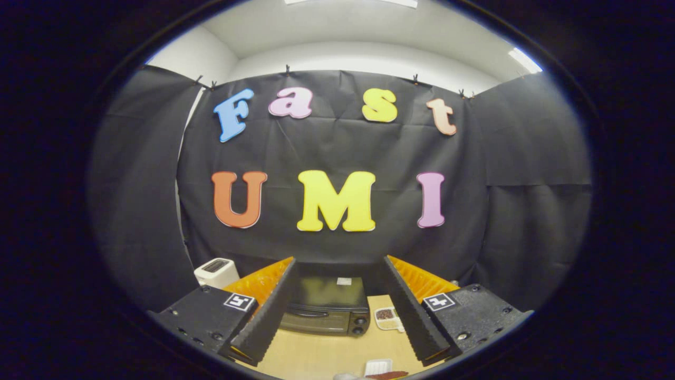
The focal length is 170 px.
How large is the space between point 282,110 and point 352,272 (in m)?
0.966

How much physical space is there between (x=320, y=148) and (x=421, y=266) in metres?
0.844

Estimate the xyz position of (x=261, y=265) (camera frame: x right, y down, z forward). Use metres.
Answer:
(-0.392, 0.409, 0.688)

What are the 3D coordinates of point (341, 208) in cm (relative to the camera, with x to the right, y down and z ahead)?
(-0.2, 8.2, 74.7)

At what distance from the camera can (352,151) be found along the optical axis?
29.79 inches

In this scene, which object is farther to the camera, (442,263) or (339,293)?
(442,263)

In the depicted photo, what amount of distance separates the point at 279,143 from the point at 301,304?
0.747m

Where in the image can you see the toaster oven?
[324, 306]

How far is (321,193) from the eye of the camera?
0.746m

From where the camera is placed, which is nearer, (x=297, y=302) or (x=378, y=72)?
(x=297, y=302)

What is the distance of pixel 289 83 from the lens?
2.363ft

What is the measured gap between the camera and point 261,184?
0.718 meters

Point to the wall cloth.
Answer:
(527, 222)

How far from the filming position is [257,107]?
0.710 m

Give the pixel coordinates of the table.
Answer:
(316,353)

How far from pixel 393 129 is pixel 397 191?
0.348 meters

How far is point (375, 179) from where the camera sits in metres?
0.758

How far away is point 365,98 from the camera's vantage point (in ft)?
2.444

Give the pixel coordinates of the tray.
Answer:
[387, 318]

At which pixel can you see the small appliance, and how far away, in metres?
[217,272], 0.468 metres

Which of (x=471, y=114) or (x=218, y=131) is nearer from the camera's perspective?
(x=218, y=131)

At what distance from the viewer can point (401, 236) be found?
738 millimetres
